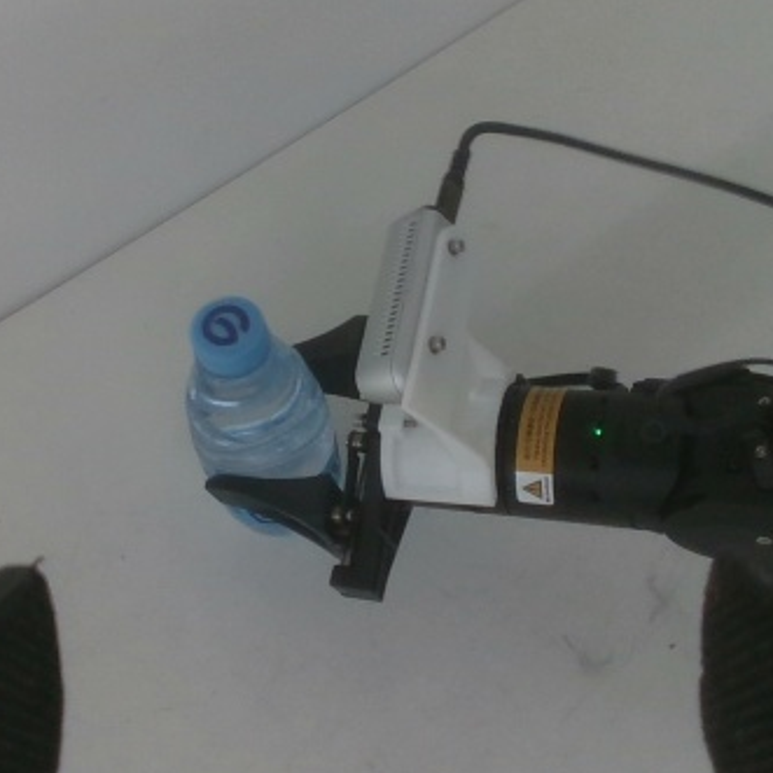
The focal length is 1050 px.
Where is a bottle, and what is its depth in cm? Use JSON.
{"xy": [258, 407], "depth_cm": 46.2}
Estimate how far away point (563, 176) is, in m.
0.675
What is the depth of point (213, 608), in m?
0.550
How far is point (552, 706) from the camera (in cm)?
50.9
